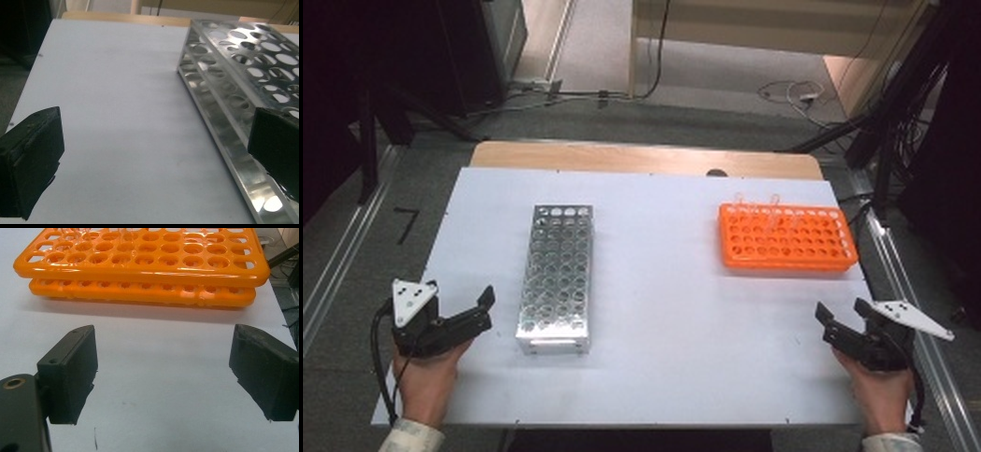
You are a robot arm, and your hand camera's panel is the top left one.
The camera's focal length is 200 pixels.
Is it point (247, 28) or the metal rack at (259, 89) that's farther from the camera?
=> Point (247, 28)
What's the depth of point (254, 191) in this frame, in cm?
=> 15.9 centimetres
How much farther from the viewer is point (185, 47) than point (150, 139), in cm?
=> 5.8 centimetres
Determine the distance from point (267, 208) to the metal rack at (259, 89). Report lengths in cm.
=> 8.6 centimetres
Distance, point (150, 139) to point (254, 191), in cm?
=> 9.3 centimetres
